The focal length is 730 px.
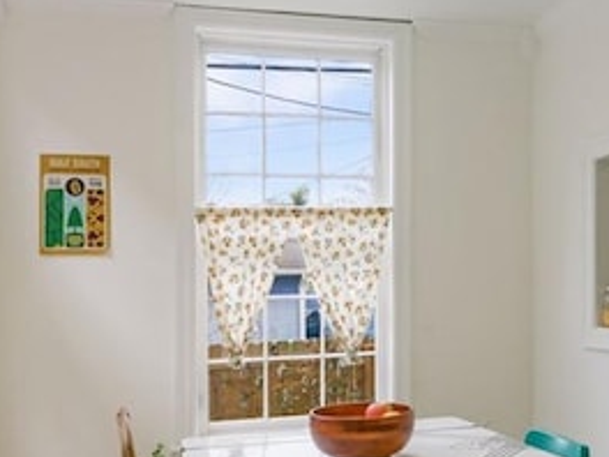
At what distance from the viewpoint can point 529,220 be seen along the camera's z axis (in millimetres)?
3644

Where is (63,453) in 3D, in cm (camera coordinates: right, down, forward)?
(-104, 100, 326)

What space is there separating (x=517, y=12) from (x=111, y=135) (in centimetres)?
198

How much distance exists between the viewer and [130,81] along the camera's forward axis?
345 cm

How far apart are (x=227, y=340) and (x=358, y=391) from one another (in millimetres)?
709

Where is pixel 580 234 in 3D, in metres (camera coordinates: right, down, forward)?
(1.26, 0.03, 3.19)

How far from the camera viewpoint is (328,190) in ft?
11.9

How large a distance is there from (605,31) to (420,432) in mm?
1912

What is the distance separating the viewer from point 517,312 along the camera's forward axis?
359cm

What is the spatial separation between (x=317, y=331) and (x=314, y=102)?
1124 mm

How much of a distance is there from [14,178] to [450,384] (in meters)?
2.20

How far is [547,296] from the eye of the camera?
3.46 metres

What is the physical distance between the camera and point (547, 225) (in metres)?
3.49

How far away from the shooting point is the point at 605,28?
307cm

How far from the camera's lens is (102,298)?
131 inches

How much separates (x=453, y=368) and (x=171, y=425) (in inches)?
53.8

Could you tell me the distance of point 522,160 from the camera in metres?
3.67

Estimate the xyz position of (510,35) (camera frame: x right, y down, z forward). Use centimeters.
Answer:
(106, -97, 368)
